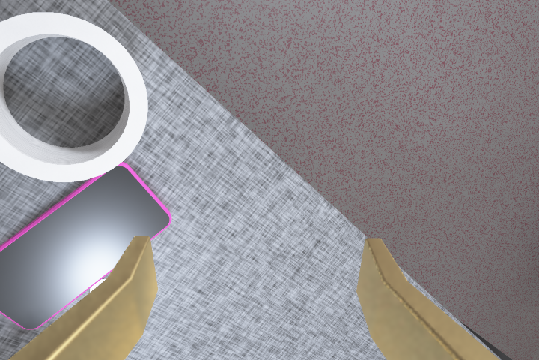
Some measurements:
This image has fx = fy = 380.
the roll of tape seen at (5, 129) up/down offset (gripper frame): up by 0.6 cm
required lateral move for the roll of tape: left
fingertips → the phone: 21.8 cm
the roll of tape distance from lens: 22.9 cm
